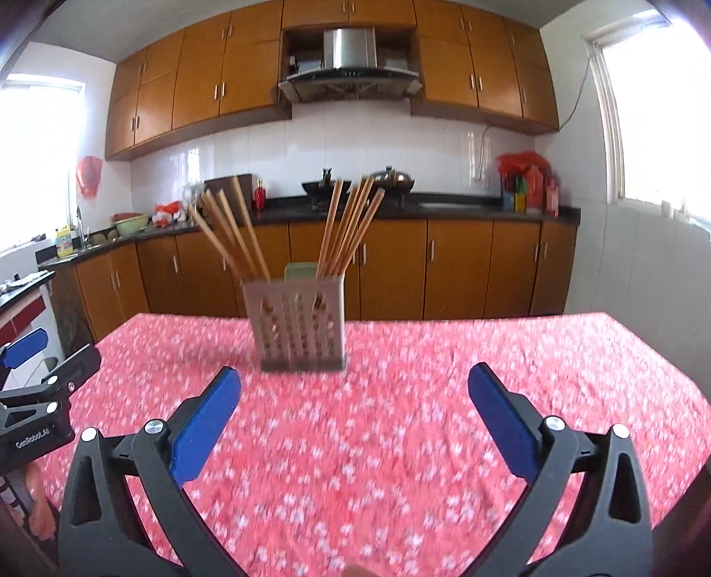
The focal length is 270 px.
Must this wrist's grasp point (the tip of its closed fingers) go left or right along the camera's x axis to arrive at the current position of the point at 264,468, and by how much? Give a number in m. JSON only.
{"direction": "left", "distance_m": 0.093}

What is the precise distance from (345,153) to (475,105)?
3.286 feet

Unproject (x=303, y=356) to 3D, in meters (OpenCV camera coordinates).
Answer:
(-0.073, 0.097, 0.378)

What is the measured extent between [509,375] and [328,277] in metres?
0.303

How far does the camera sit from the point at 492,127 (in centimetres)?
175.1

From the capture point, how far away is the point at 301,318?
1.176 feet

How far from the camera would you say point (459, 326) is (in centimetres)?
50.8

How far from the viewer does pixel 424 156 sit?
1854 millimetres

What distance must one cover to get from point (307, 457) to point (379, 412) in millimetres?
104

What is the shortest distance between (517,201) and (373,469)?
2.097 meters

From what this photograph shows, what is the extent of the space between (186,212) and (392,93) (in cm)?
181.6

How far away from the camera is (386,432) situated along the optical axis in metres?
0.274

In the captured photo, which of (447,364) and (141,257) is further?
(141,257)

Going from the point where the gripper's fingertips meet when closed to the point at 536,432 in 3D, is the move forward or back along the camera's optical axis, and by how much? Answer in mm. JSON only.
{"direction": "back", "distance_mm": 70}

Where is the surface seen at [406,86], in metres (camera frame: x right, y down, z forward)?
(0.338, -1.327, 1.425)

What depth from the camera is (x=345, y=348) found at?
1.468 ft

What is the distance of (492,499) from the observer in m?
0.173

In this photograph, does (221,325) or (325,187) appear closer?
(221,325)

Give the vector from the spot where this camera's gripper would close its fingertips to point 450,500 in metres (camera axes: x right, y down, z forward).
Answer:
(0.086, 0.157, 0.054)

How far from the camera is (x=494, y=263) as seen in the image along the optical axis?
153.4cm

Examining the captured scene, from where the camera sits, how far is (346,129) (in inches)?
70.11

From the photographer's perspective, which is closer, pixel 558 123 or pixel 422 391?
pixel 422 391

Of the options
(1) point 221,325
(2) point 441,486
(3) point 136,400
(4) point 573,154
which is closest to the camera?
(2) point 441,486

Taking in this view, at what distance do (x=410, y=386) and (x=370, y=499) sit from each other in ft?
0.587

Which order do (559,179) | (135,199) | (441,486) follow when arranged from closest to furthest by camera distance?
(441,486)
(559,179)
(135,199)

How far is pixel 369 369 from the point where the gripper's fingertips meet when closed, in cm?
27.7

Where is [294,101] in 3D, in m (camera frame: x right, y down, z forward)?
(-0.444, -1.369, 1.639)
